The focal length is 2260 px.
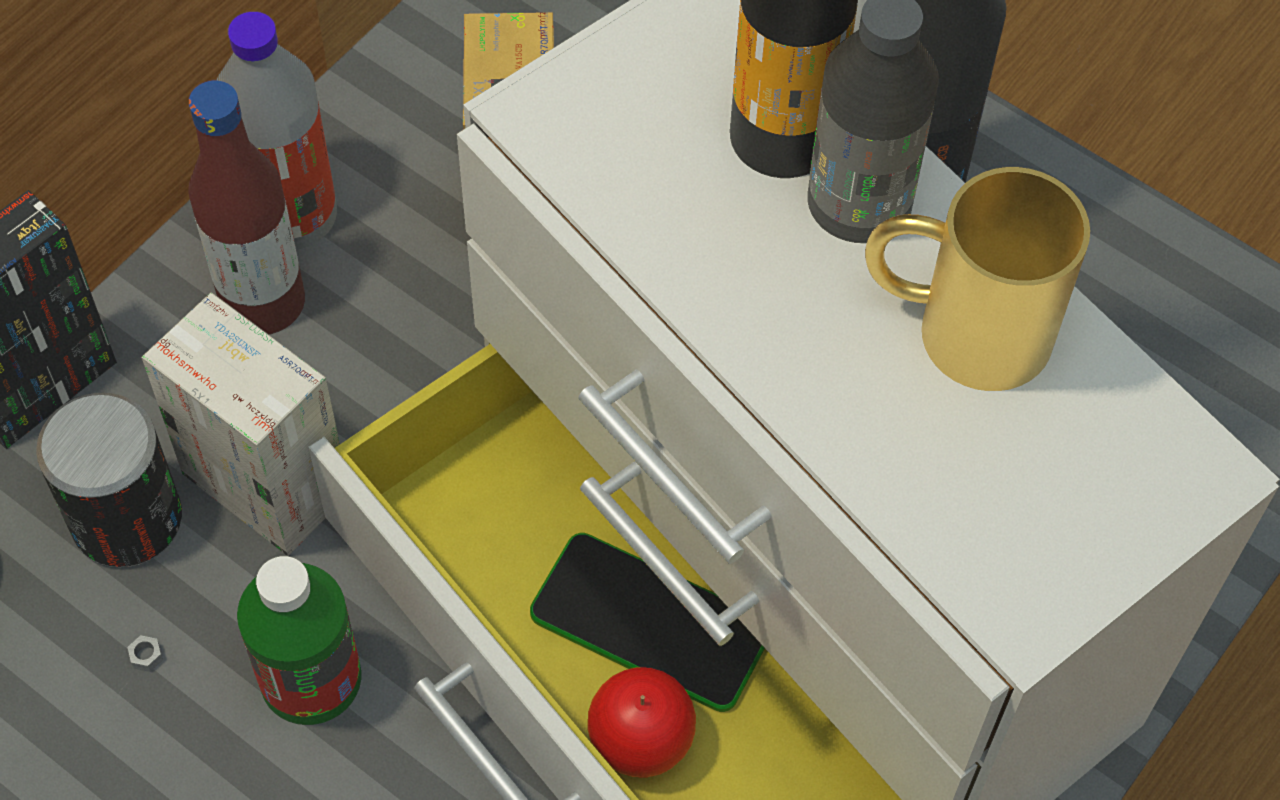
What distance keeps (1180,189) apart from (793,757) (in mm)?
1227

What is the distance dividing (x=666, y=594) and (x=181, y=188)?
104.1cm

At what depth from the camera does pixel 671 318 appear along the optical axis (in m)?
1.198

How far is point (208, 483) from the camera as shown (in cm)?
149.3

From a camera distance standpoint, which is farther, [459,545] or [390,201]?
[390,201]

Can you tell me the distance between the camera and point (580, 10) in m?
1.722

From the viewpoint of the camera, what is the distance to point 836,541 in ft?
3.769

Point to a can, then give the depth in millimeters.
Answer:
[110, 479], 1395 millimeters

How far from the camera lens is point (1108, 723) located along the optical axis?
1341 millimetres

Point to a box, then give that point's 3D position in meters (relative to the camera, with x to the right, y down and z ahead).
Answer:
(243,419), at (-0.240, 0.012, 1.365)

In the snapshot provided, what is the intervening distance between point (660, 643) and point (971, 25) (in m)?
0.437

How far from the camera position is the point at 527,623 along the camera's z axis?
1.462 meters

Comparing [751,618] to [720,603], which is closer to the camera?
[751,618]

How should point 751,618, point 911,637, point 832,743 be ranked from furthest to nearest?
point 832,743
point 751,618
point 911,637

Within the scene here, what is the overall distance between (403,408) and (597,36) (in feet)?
0.966

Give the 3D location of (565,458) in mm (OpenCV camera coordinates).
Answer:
(-50, 39, 1522)

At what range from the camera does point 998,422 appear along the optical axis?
1.170m

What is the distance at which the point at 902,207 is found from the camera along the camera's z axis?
1.206m

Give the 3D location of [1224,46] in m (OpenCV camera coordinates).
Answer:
(0.660, -0.399, 2.546)
